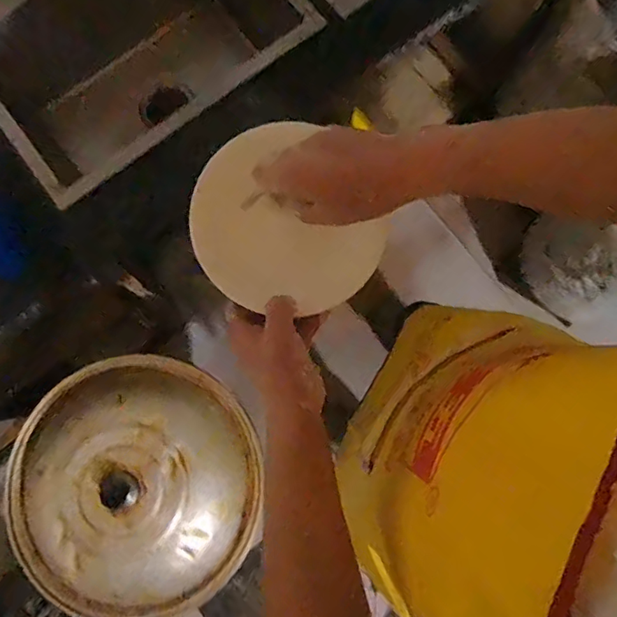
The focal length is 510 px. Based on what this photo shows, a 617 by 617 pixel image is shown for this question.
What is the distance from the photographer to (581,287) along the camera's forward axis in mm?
1107

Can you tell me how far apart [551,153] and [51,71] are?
891 millimetres

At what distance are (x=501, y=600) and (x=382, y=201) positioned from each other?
0.288 metres

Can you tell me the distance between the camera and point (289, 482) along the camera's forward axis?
42.8 cm

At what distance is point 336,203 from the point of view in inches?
16.59

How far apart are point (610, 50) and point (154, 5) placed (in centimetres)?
89.4

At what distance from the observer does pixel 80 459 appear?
2.525ft

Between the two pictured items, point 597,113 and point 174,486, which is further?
point 174,486

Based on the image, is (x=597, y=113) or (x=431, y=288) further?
(x=431, y=288)

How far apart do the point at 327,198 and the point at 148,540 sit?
2.026ft

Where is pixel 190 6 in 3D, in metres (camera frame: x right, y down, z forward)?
(-0.225, -0.578, 0.960)

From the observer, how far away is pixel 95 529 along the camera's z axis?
2.505 ft

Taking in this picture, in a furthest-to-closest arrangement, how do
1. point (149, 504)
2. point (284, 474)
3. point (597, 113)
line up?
point (149, 504) > point (284, 474) > point (597, 113)

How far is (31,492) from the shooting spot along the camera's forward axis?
0.782 meters

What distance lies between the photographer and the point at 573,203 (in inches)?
16.02

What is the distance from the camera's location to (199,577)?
2.614ft

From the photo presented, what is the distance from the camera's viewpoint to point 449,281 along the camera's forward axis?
153.1cm

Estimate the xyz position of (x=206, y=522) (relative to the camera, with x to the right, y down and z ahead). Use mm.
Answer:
(-160, 333, 789)

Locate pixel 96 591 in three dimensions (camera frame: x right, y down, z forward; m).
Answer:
(-0.331, 0.441, 0.786)

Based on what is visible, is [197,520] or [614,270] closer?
[197,520]

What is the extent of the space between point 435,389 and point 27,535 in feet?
2.284

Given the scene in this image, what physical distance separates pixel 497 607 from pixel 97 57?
1052 millimetres

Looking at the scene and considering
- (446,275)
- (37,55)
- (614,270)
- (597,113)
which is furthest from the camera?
(446,275)
